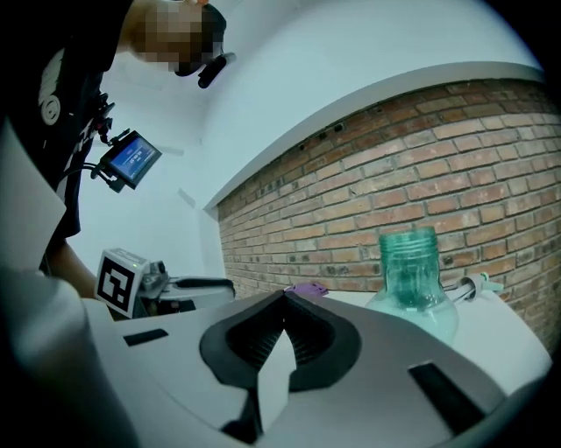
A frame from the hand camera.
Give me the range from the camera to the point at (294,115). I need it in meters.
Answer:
0.447 meters
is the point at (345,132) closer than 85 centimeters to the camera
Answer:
yes
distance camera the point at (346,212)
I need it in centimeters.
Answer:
47.6 centimeters
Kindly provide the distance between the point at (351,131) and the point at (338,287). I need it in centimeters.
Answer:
64.3 centimeters
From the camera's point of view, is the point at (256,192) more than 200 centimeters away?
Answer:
no
